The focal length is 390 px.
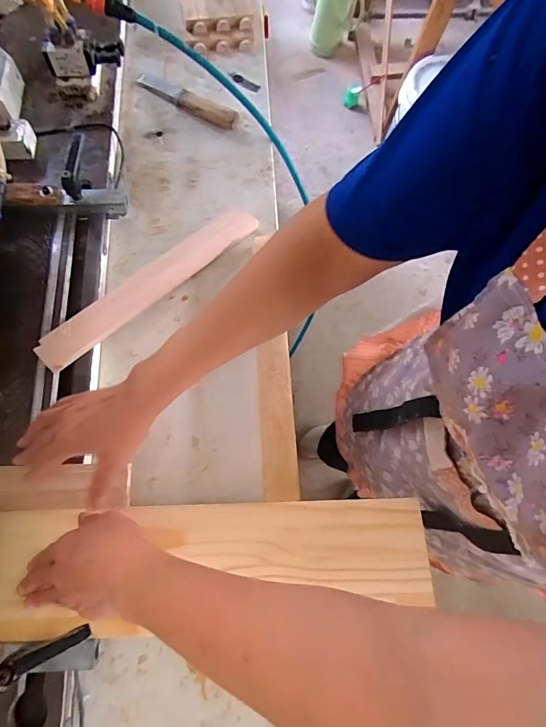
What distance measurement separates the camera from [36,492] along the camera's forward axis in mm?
386

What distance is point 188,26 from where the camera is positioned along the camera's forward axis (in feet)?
2.241

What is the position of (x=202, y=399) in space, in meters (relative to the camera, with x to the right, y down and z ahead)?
(-0.093, 0.047, 0.482)

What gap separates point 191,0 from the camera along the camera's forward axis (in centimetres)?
70.0

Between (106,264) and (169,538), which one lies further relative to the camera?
(106,264)

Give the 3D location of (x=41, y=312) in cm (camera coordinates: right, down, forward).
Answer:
(-30.4, -6.6, 47.6)

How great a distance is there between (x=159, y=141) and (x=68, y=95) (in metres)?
0.144

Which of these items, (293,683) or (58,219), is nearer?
(293,683)

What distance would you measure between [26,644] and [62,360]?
29.2 cm

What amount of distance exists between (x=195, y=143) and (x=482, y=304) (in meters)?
0.543

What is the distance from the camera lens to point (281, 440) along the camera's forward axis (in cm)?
46.3

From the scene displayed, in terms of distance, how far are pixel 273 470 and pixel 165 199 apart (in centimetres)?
42.6

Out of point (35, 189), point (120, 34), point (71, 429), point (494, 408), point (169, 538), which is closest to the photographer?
point (494, 408)

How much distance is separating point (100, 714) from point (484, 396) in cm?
46.8

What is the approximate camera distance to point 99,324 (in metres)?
0.460

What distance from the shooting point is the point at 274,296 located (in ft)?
1.102

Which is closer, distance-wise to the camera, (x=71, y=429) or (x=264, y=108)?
(x=71, y=429)

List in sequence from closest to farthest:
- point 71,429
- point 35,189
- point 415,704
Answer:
point 415,704 < point 71,429 < point 35,189

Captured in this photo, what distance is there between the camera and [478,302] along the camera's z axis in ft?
0.841

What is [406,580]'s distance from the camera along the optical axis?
0.407 metres

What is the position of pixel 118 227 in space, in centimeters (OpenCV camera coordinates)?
(-22.9, -19.7, 54.9)

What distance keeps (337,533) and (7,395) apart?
409 millimetres

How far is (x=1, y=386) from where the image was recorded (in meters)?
0.432
